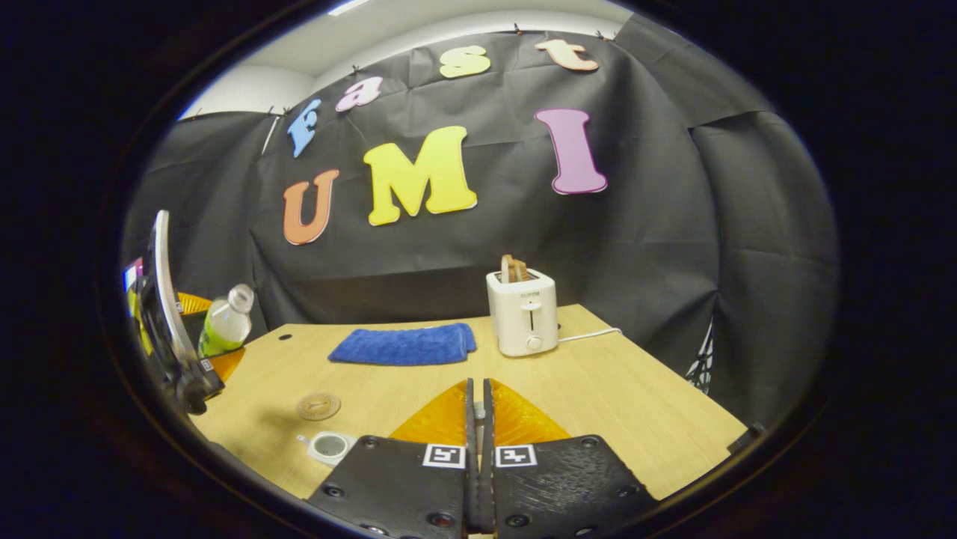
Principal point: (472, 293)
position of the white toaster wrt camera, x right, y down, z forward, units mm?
90, 26, 436
